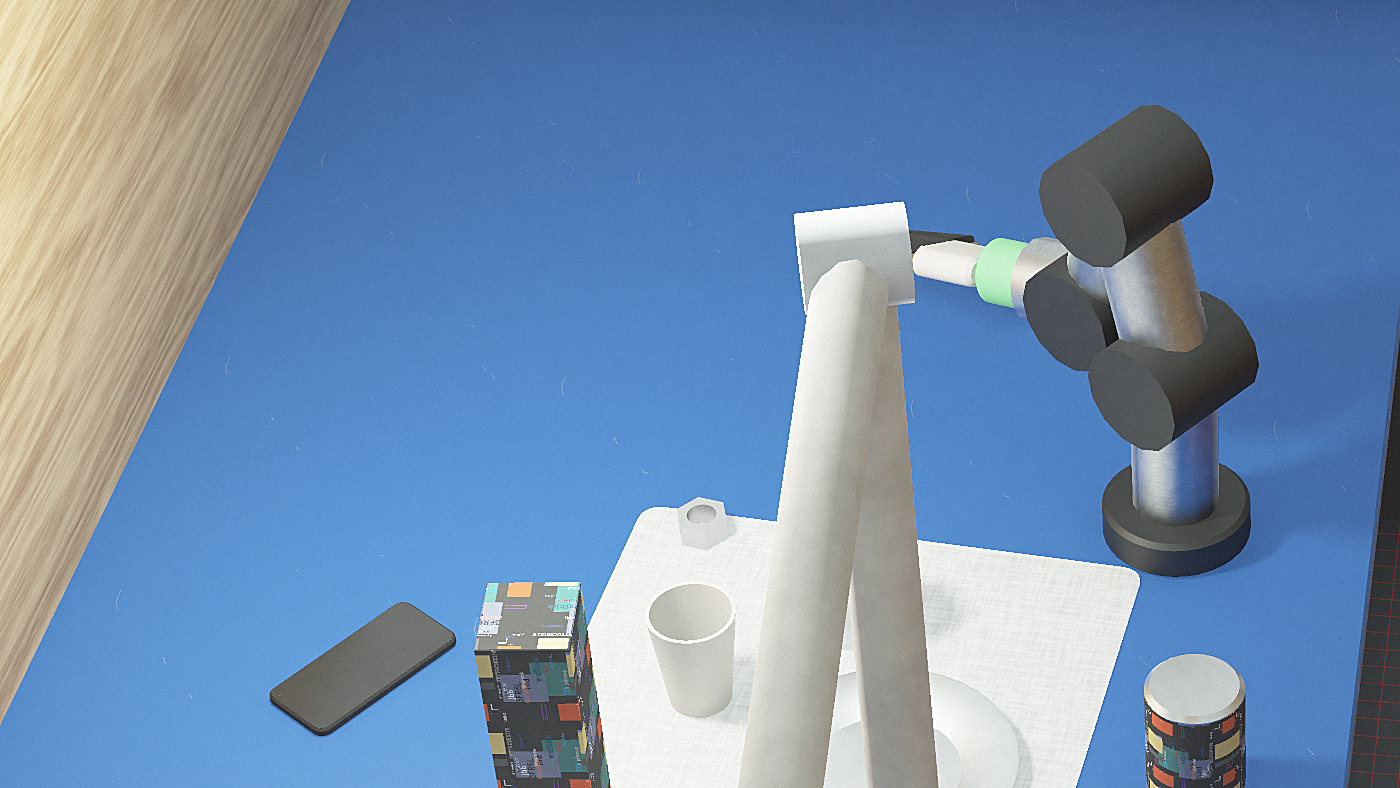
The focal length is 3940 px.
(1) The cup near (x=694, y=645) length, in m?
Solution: The overall length of the cup near (x=694, y=645) works out to 0.10 metres.
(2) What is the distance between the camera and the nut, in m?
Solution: The camera depth at the nut is 3.21 metres.
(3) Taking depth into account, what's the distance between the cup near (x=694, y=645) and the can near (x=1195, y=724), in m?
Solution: The distance of the cup near (x=694, y=645) from the can near (x=1195, y=724) is about 0.39 metres.
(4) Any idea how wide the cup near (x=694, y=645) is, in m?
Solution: The width of the cup near (x=694, y=645) is 0.06 metres.
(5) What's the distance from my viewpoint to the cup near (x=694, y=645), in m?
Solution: The range from the camera to the cup near (x=694, y=645) is 3.01 metres.
